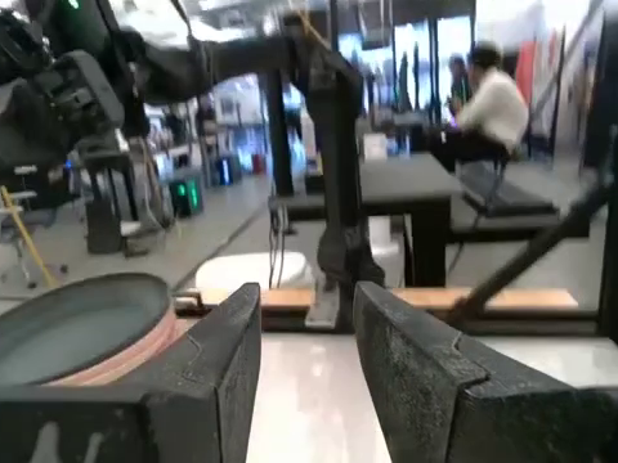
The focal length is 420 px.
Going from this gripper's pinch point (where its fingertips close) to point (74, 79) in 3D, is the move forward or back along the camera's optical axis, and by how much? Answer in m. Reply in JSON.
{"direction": "forward", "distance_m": 0.184}

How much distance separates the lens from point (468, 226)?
967mm

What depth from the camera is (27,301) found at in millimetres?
408

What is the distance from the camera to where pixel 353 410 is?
1.702 feet

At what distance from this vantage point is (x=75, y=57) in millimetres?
301

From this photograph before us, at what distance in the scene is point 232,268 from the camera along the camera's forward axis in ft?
4.91

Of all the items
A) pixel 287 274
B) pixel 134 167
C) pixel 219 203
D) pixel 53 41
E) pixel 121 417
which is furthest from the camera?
pixel 219 203

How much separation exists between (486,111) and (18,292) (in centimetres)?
370.5

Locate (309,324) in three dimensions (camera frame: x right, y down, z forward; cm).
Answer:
(-0.1, 15.4, 69.0)

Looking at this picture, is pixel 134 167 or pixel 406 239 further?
pixel 134 167

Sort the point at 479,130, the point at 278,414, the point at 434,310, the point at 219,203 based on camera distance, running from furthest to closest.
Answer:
the point at 219,203
the point at 479,130
the point at 434,310
the point at 278,414

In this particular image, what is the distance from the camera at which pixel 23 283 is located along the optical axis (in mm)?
3115

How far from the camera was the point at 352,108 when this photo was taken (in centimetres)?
57.6

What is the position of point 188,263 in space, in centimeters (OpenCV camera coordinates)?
(-96.1, 25.1, 324.3)

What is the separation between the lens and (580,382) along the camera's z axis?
1.766 ft

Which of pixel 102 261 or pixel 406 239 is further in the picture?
pixel 102 261

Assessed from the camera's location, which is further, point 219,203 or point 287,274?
point 219,203

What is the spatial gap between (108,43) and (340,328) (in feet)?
1.69

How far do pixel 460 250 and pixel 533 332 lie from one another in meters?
0.39

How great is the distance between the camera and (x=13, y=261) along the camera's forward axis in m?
3.65

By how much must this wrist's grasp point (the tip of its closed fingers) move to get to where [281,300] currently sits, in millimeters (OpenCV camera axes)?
(-55, 111, 684)

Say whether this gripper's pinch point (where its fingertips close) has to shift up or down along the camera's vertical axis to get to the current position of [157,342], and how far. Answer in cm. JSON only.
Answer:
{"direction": "down", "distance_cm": 7.9}

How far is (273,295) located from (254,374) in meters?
0.74

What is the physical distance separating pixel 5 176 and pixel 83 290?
182 millimetres

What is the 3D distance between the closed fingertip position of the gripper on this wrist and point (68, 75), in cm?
29.1

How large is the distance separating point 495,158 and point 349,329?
284.6 cm

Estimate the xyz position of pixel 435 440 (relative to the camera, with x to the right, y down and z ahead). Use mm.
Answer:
(20, 33, 67)
